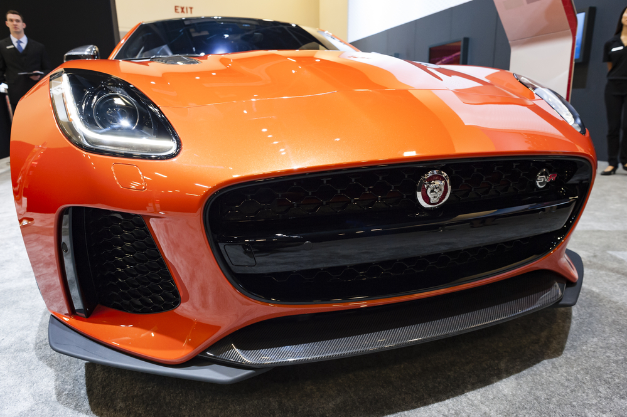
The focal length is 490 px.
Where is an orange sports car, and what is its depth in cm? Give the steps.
Location: (287, 197)
Endpoints: (15, 201), (586, 197)
Size in pixels = sqrt((586 - 15)^2 + (201 - 197)^2) = 571 px
Real size: about 155.2 cm
Depth = focal length * real size / size in pixels = 490 * 155.2 / 571 = 133.2 cm
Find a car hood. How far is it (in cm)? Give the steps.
Location: (339, 111)
Endpoints: (64, 66), (584, 137)
Size in pixels = sqrt((584 - 64)^2 + (137 - 66)^2) = 525 px
Real size: about 148.4 cm
Depth = focal length * real size / size in pixels = 490 * 148.4 / 525 = 138.5 cm
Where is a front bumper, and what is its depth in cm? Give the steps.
Location: (342, 328)
Endpoints: (52, 347), (579, 291)
Size in pixels = sqrt((579 - 52)^2 + (347 - 291)^2) = 530 px
Real size: about 146.5 cm
Depth = focal length * real size / size in pixels = 490 * 146.5 / 530 = 135.4 cm
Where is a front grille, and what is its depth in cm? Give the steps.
Location: (390, 227)
Endpoints: (214, 249), (582, 202)
Size in pixels = sqrt((582 - 214)^2 + (249 - 202)^2) = 371 px
Real size: about 100.5 cm
Depth = focal length * real size / size in pixels = 490 * 100.5 / 371 = 132.7 cm
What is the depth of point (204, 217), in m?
1.163
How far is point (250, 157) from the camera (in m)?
1.164
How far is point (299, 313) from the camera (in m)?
1.308
